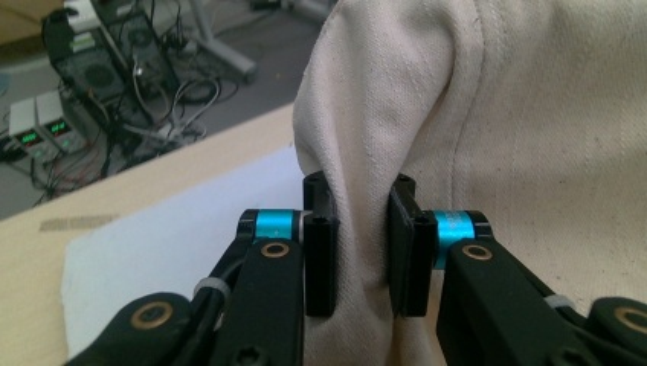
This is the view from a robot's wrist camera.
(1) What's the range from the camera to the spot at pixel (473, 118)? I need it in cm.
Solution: 12.1 cm
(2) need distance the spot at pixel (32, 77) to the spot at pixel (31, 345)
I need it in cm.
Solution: 202.0 cm
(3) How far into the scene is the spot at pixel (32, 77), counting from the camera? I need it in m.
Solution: 1.660 m
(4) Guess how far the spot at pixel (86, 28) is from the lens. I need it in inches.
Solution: 44.3 in
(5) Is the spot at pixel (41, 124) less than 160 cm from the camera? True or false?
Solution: true
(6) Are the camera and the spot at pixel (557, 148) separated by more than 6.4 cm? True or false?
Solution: true
